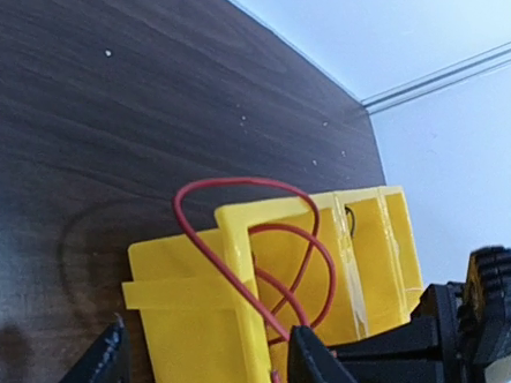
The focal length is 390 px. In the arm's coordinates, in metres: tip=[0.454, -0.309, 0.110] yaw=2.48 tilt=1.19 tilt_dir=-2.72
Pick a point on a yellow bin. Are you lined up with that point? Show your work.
Yellow bin: at (211, 355)
Where the gripper would land, going straight down: (40, 333)
Gap right in the image ~ 0.054 m
Gap up in the image ~ -0.005 m
Image right, in the arm's axes = (cos(yaw), sin(yaw)) = (cos(2.48), sin(2.48)) = (-0.789, 0.614)
Image up, in the arm's axes = (-sin(yaw), cos(yaw)) = (-0.614, -0.789)
Move = gap right * image right + gap up * image up = 0.054 * (-0.789, 0.614) + (-0.005) * (-0.614, -0.789) = (-0.040, 0.037) m
New position = tip + move = (0.454, -0.309) + (-0.040, 0.037) = (0.414, -0.272) m
Distance to move = sqrt((-0.040)**2 + 0.037**2) = 0.054 m
Lined up (within 0.02 m)? 0.054 >= 0.02, so no
